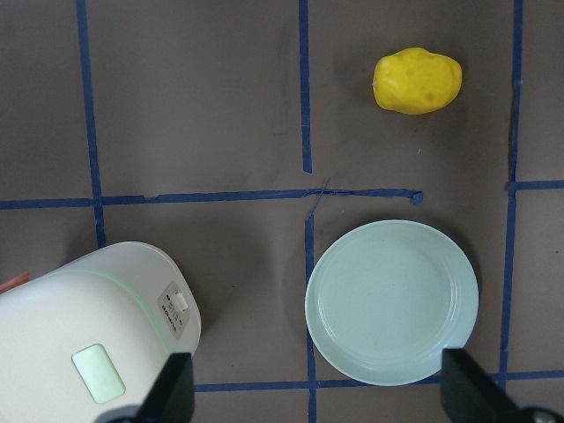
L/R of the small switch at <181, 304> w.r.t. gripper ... Left.
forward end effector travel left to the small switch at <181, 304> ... 23.9 centimeters.
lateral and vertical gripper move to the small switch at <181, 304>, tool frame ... 11.4 centimeters left, then 6.1 centimeters down.
